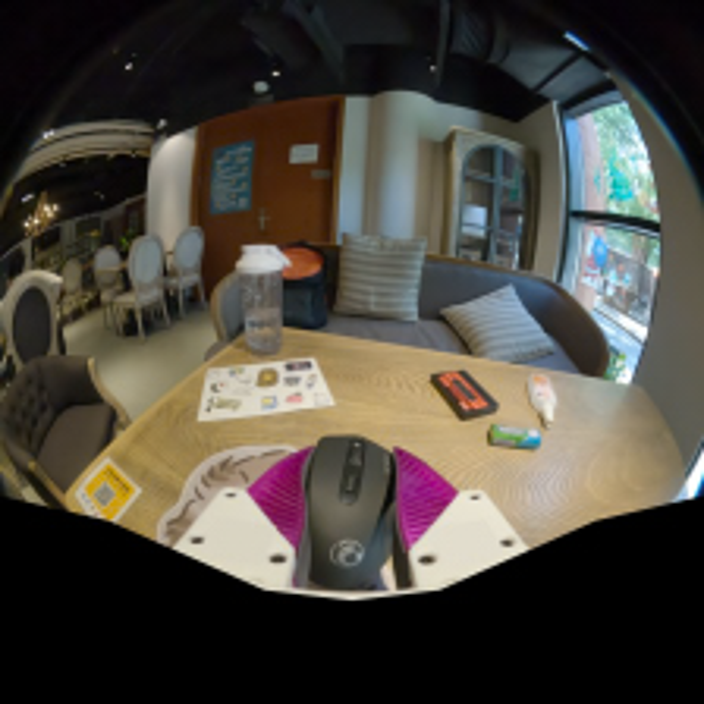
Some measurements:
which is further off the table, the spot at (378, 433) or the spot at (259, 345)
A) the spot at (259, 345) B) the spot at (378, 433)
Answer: A) the spot at (259, 345)
